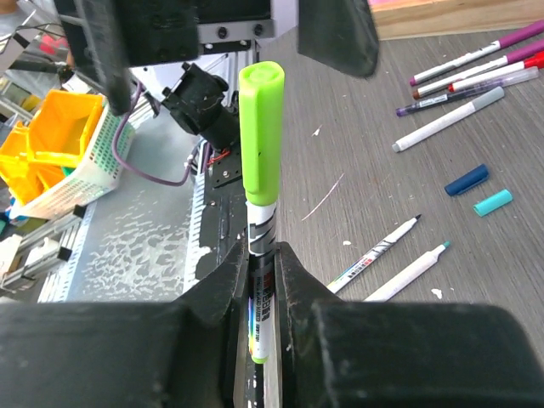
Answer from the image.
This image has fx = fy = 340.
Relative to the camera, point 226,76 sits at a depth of 74 cm.
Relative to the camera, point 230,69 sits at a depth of 74 cm.
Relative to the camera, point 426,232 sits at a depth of 33 cm.
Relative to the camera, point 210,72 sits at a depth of 79 cm.
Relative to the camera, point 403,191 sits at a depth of 37 cm.
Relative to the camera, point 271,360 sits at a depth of 36 cm.
